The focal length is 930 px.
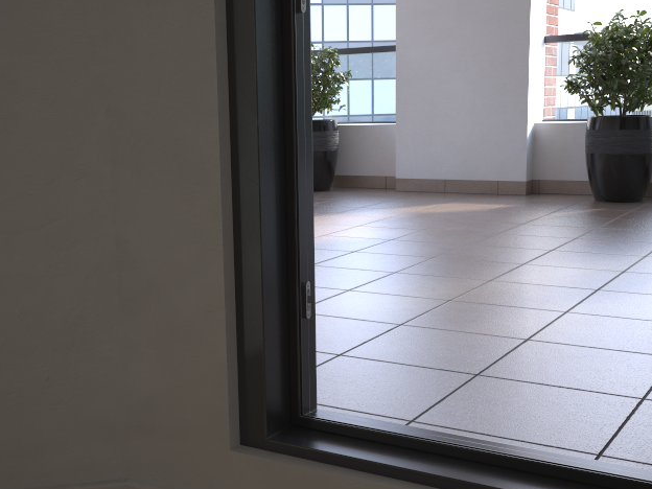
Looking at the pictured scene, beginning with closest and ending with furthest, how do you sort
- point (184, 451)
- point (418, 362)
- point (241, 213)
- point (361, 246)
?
point (241, 213), point (184, 451), point (418, 362), point (361, 246)

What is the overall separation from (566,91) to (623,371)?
4.12m

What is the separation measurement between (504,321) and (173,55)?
5.66 ft

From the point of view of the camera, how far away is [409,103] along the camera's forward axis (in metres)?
6.99

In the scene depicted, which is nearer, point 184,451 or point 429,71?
point 184,451

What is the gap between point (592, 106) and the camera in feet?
20.0

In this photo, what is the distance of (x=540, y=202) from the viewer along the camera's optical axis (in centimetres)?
623

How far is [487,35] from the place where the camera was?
261 inches

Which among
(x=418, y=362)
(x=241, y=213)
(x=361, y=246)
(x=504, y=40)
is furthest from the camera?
(x=504, y=40)

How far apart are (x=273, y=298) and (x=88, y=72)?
1.68 feet

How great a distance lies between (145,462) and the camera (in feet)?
5.62

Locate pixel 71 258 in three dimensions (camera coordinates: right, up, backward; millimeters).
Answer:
(-461, -25, -1654)

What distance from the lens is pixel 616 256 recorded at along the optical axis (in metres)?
4.11

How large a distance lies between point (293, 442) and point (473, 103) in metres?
5.44

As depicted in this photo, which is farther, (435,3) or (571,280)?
(435,3)

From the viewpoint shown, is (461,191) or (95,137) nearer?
(95,137)

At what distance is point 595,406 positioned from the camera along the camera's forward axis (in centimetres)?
214

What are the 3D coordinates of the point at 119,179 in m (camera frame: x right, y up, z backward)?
(-0.37, 0.12, -1.64)

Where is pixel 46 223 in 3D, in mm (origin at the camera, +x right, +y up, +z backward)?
(-501, 39, -1633)

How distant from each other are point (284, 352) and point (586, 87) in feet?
16.0

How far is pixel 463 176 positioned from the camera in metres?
6.86

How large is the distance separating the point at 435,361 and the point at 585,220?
3015 mm

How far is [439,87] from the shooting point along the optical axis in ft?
22.5
